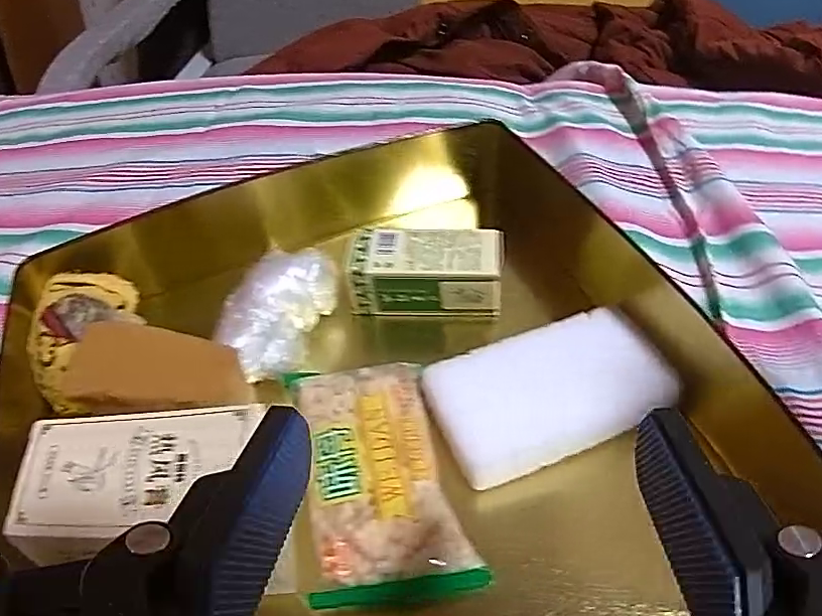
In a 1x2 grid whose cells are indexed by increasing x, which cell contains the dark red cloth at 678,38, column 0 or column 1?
column 1
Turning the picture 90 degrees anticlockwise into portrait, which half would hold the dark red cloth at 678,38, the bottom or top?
top
